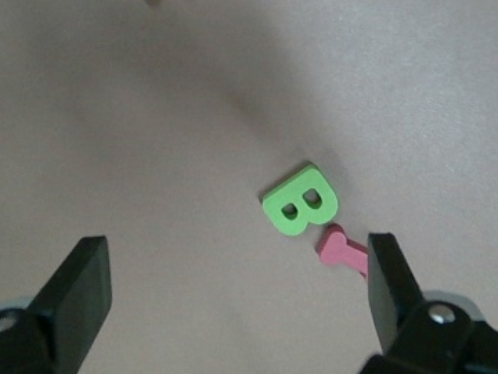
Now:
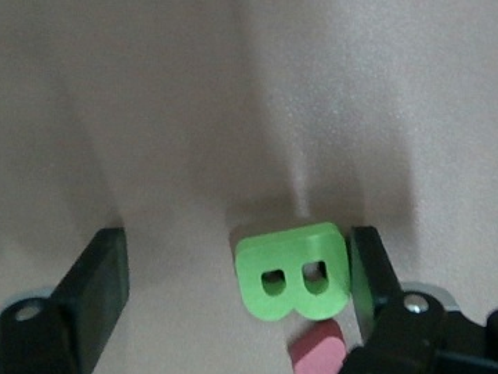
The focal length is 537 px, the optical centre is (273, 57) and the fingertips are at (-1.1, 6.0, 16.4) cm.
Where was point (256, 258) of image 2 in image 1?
[274, 201]
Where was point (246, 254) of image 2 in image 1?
[268, 201]
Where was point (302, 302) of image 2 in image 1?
[311, 216]
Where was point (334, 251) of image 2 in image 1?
[316, 180]
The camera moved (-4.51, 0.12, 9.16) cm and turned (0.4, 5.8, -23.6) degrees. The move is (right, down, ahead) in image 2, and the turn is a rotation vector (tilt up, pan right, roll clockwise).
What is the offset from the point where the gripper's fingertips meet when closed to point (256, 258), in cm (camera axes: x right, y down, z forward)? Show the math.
In image 1: (274, 201)
Lens distortion: small
With the camera's turn undone = (274, 201) rotated by (-0.4, -5.8, 23.6) degrees = (162, 184)
Disparity in x = 162 − 256 = -94 px
Pixels from centre = 162 − 273 = -111 px
Depth = (focal length × move right − pixels from centre × move ahead) / disparity = (537 × (-4.51) − (-111) × 9.16) / (-94) = (-2421.87 − (-1016.76)) / (-94) = -1405.11 / (-94) = 14.9 cm
Right of the camera = (x − centre x) × depth / focal length = (256 − 273) × 14.9 / 537 = -0.5 cm
Down from the camera = (y − centre y) × depth / focal length = (258 − 57) × 14.9 / 537 = 5.6 cm
From the fingertips = (right, down, depth) − fingertips = (-0.5, 5.6, 14.9) − (-1.1, 6.0, 16.4) = (0.6, -0.4, -1.5) cm
Between the fingers? yes
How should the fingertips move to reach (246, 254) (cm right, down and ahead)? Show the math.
In image 1: (268, 201)
Lens distortion: small
With the camera's turn undone = (268, 201) rotated by (-0.4, -5.8, 23.6) degrees = (156, 181)
Disparity in x = 156 − 246 = -90 px
Pixels from centre = 156 − 273 = -117 px
Depth = (focal length × move right − pixels from centre × move ahead) / disparity = (537 × (-4.51) − (-117) × 9.16) / (-90) = (-2421.87 − (-1071.72)) / (-90) = -1350.15 / (-90) = 15.0 cm
Right of the camera = (x − centre x) × depth / focal length = (246 − 273) × 15.0 / 537 = -0.8 cm
Down from the camera = (y − centre y) × depth / focal length = (254 − 57) × 15.0 / 537 = 5.5 cm
From the fingertips = (right, down, depth) − fingertips = (-0.8, 5.5, 15.0) − (-1.1, 6.0, 16.4) = (0.3, -0.5, -1.4) cm
Between the fingers? yes
